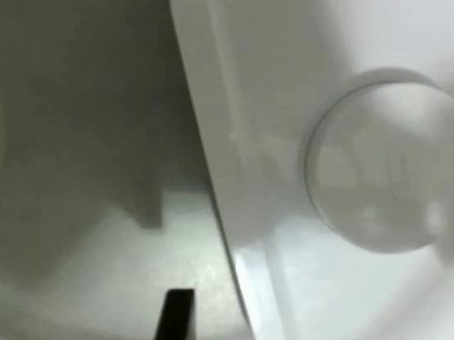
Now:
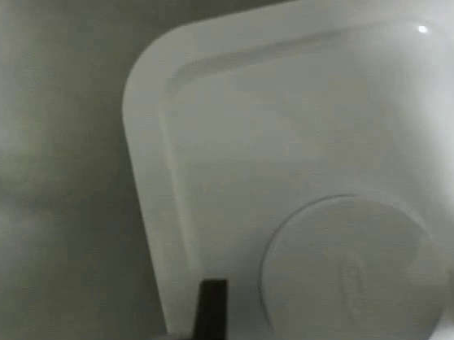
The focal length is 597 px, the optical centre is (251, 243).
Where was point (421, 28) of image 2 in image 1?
out of view
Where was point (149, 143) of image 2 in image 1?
[197, 33]
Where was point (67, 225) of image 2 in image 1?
[102, 119]
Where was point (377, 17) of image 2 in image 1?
out of view
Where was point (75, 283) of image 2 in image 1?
[113, 177]
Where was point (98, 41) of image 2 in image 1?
out of view
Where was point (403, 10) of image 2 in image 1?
out of view
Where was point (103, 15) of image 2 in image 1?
out of view
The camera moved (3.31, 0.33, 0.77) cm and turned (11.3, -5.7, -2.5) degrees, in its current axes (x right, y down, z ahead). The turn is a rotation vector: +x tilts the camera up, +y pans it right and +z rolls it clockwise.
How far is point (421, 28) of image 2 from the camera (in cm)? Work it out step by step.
Same point in image 1: out of view, so can't triangulate
Depth ≈ 16.6 cm
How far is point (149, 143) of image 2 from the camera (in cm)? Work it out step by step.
Same point in image 1: (197, 33)
Lens distortion: small
Corrected for the turn = (197, 33) rotated by (-11.3, 5.7, 2.5) degrees = (264, 158)
Disparity in x = 264 - 149 = 115 px
Pixels from centre = 264 - 251 = 13 px
Depth = (focal length × move right - pixels from centre × move ahead) / disparity = (597 × 3.31 - 13 × 0.77) / 115 = (1976.07 - 10.01) / 115 = 1966.06 / 115 = 17.1 cm
